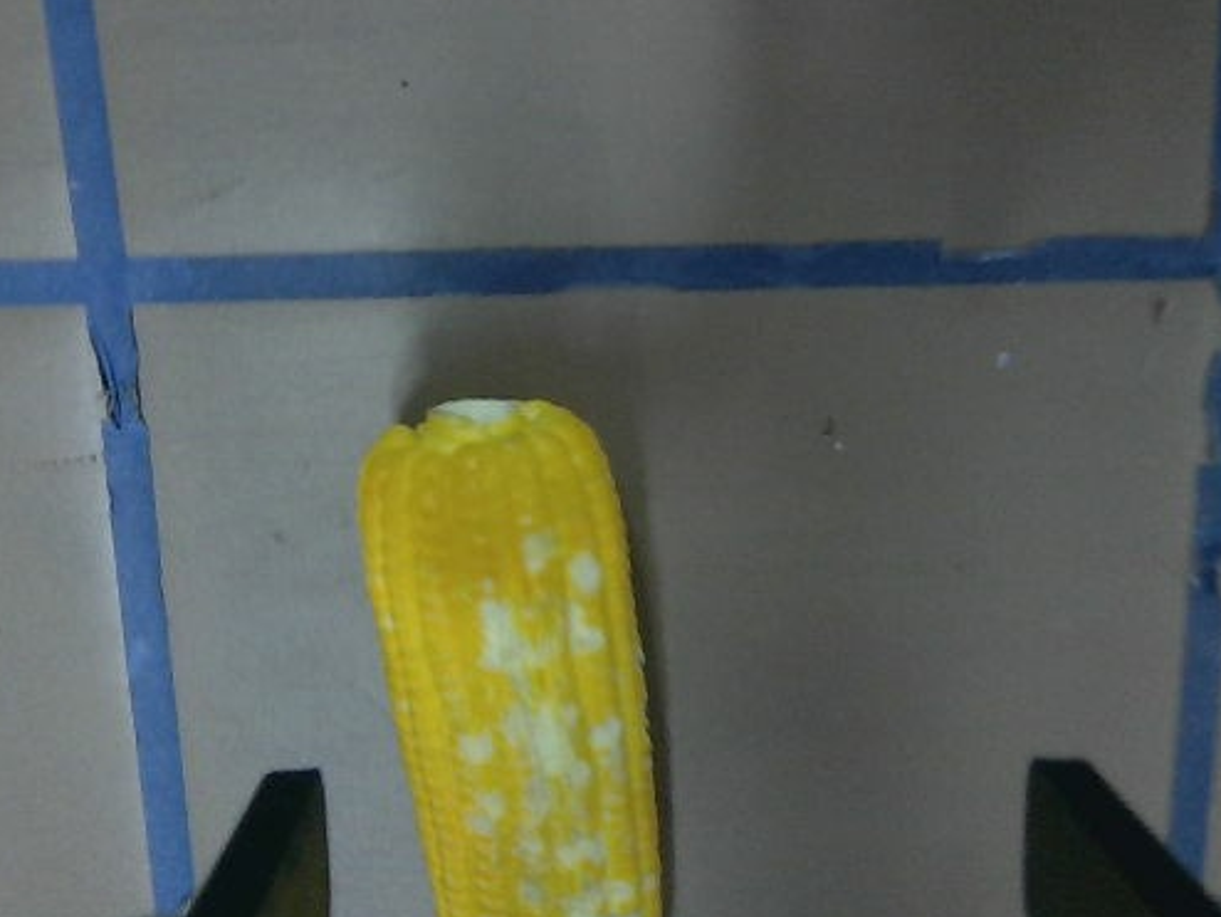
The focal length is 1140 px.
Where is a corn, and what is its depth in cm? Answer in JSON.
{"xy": [490, 512], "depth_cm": 20.7}
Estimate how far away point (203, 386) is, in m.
0.24
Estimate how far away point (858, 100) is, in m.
0.23
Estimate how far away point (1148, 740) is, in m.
0.26
